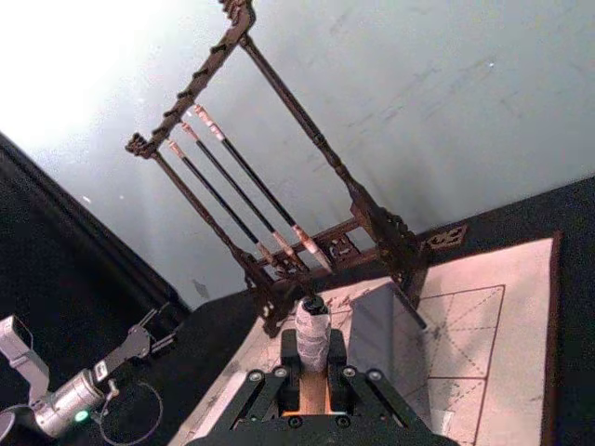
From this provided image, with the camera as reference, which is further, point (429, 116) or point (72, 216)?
point (72, 216)

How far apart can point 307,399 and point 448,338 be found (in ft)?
0.729

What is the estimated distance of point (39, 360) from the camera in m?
0.494

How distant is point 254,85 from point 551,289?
0.432 m

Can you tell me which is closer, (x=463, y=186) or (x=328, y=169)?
(x=463, y=186)

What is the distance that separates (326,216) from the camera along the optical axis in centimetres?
61.2

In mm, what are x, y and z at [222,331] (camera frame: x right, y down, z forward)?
(-150, 223, 754)

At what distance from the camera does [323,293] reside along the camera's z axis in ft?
1.891

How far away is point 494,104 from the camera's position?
383 mm

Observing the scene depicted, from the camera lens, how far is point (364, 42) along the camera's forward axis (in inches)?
16.13

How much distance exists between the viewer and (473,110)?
397 millimetres

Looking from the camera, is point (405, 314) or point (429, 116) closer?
point (405, 314)

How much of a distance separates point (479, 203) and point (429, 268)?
0.109 m

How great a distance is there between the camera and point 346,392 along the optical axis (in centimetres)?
13.7

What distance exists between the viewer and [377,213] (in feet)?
1.324

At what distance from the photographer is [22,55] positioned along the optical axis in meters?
0.749

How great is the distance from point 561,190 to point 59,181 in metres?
1.174

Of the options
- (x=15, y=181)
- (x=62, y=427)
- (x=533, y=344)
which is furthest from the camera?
(x=15, y=181)

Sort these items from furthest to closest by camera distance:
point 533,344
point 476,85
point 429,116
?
point 429,116
point 476,85
point 533,344

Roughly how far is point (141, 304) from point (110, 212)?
0.924 feet

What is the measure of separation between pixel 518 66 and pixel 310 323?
359 millimetres

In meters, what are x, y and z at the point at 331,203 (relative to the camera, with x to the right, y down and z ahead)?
(0.058, -0.033, 0.589)

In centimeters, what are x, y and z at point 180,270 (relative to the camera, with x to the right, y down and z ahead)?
(-32.1, 13.3, 102.6)
